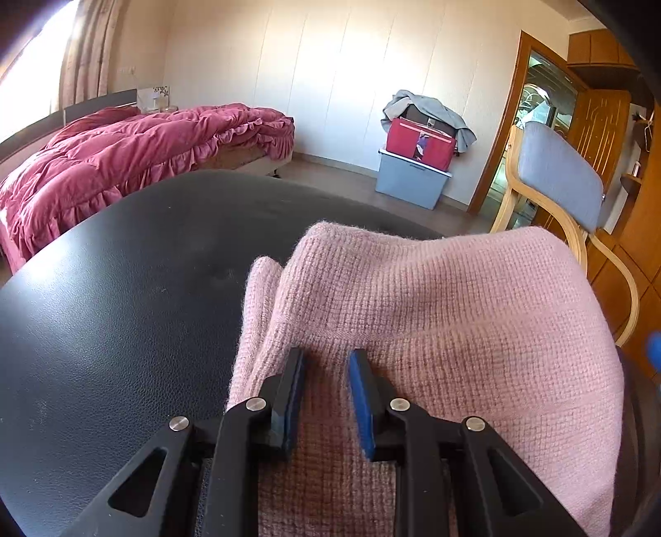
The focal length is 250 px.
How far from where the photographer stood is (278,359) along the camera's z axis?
0.349ft

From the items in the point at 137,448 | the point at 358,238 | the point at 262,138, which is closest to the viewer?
the point at 137,448

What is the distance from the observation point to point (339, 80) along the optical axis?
160.7 centimetres

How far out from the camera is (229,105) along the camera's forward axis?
132.4 centimetres

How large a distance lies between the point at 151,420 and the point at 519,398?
0.184 meters

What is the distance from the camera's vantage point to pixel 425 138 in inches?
55.70

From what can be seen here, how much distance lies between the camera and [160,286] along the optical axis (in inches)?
6.57

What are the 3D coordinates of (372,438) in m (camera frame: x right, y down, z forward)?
(0.013, 0.043, 0.064)

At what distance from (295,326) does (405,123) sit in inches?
71.10

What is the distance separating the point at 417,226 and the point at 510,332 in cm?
22.7

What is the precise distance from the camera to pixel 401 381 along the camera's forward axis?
105mm

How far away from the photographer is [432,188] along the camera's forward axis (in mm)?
1667

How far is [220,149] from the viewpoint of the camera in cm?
82.4

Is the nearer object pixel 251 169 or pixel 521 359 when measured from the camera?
pixel 521 359

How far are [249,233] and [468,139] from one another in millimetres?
1806

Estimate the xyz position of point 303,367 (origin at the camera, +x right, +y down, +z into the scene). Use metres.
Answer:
(-0.009, 0.031, 0.098)

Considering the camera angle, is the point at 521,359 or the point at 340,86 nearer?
the point at 521,359

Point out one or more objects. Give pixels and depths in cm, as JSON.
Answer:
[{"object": "pink knitted sweater", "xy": [434, 314], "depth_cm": 12.3}, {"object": "red quilt", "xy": [136, 153], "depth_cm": 50.6}, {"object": "black leather-covered table", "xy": [116, 298], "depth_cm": 15.0}, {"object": "grey box", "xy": [417, 165], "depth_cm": 155.9}]
